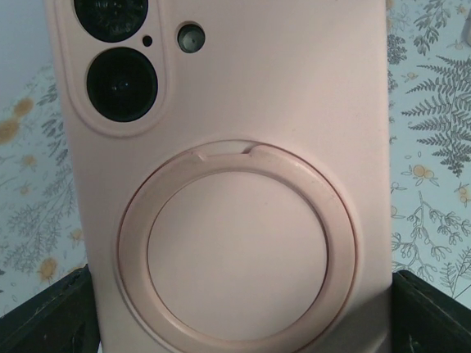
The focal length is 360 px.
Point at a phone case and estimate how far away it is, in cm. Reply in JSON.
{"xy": [233, 186], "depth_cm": 8.0}
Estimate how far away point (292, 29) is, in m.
0.08
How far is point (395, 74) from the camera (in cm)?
42.2
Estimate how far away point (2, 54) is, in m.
0.46
